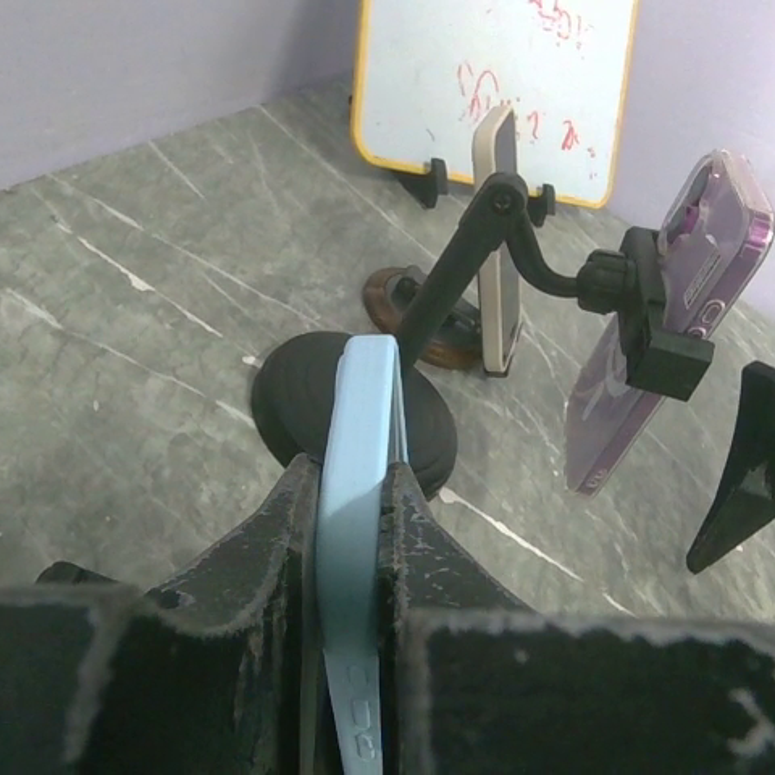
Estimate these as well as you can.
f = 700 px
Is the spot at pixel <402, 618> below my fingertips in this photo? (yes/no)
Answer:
yes
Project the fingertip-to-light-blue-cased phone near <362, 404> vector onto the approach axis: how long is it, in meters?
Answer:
0.010
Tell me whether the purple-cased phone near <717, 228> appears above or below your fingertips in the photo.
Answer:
above
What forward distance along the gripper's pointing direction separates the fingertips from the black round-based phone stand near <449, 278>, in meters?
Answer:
0.149
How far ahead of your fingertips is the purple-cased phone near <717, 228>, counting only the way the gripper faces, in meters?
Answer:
0.122
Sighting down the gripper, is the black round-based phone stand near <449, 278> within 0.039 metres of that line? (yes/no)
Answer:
no
